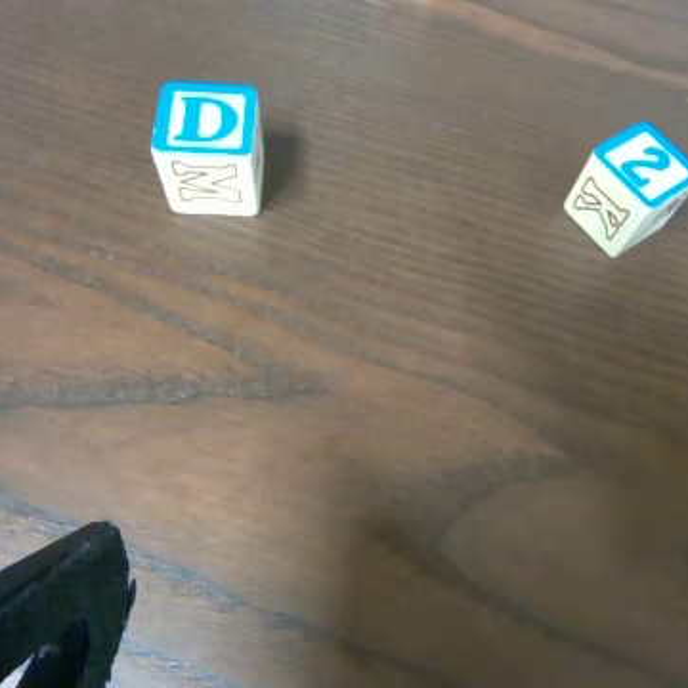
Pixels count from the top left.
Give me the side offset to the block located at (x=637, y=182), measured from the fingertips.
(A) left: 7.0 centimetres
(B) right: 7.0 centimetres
(B) right: 7.0 centimetres

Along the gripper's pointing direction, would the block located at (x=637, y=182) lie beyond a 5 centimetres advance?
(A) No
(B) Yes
(B) Yes

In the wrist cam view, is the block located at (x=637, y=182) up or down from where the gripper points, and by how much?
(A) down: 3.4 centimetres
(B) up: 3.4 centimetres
(B) up: 3.4 centimetres

